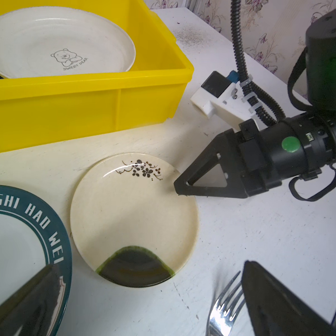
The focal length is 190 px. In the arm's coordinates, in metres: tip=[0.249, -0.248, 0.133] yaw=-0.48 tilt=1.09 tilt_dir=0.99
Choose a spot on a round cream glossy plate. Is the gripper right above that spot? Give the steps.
Round cream glossy plate: at (134, 215)
Going straight down, the gripper lands at: (129, 292)
Error right in the picture ~ 0.002 m
Error up in the picture ~ 0.077 m
Picture right, in the arm's axes = (cos(yaw), sin(yaw)) = (cos(-0.48), sin(-0.48)) = (0.887, -0.462)
Picture up, in the arm's axes = (-sin(yaw), cos(yaw)) = (0.462, 0.887)
Move = error right * picture right + error up * picture up = 0.002 * (0.887, -0.462) + 0.077 * (0.462, 0.887) = (0.037, 0.067) m
Target = tip + move = (0.249, -0.248) + (0.037, 0.067) = (0.286, -0.181) m
Distance to move = sqrt(0.037**2 + 0.067**2) = 0.077 m
Lined up (within 0.02 m)? 0.077 >= 0.02, so no
